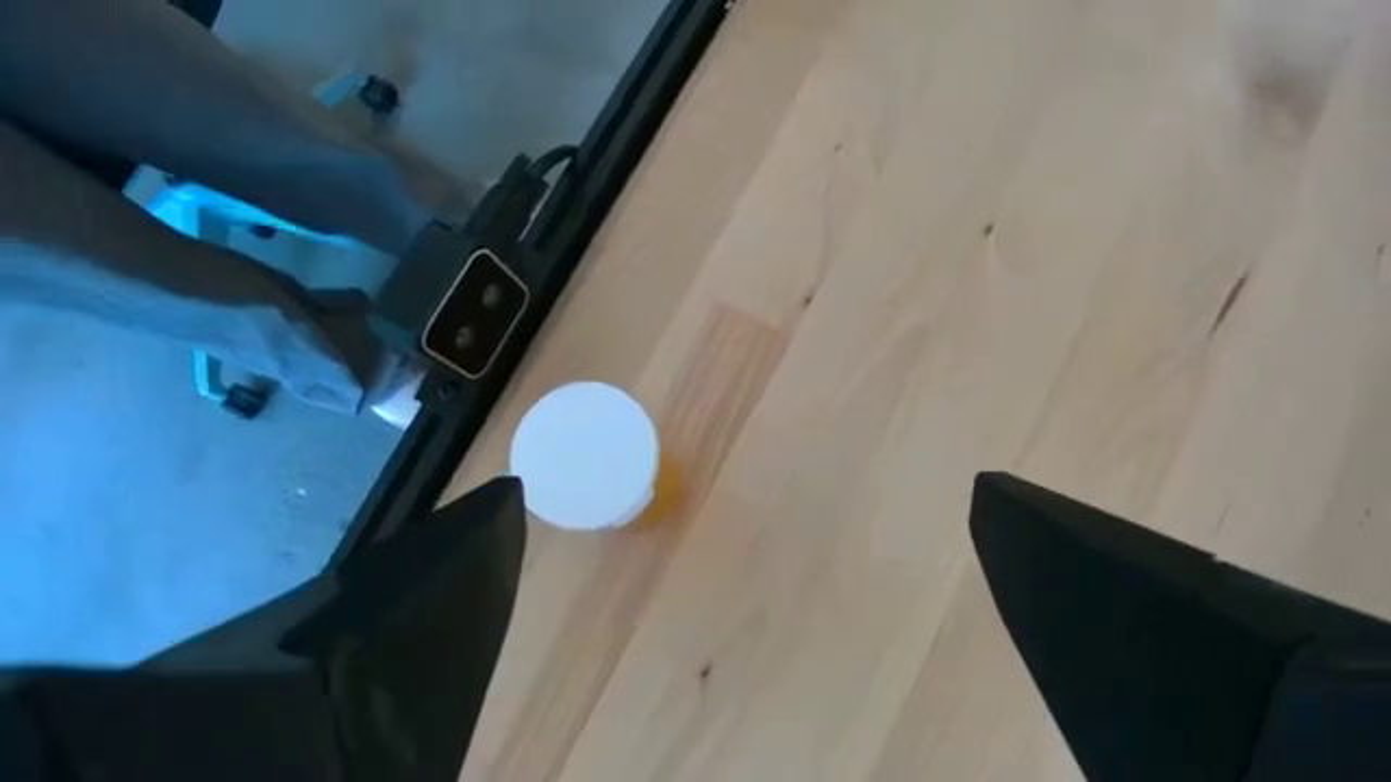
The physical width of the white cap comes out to 2 inches.
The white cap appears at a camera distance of 8 inches.
